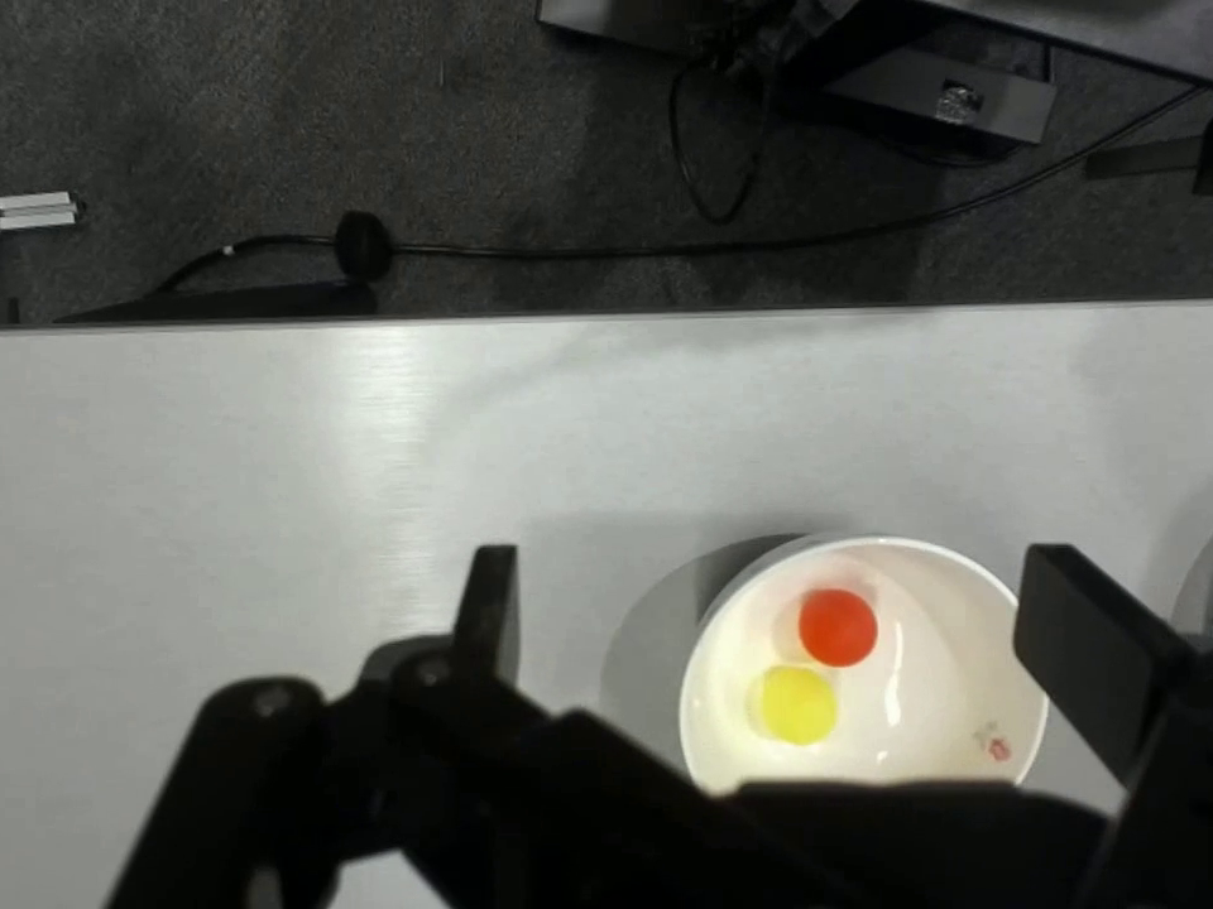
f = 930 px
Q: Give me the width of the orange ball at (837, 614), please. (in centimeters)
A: about 4.0 centimeters
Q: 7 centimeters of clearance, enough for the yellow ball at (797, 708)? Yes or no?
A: yes
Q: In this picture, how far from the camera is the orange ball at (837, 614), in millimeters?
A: about 478 millimeters
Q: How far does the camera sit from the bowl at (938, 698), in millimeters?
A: about 504 millimeters
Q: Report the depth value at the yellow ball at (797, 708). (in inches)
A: about 19.4 inches
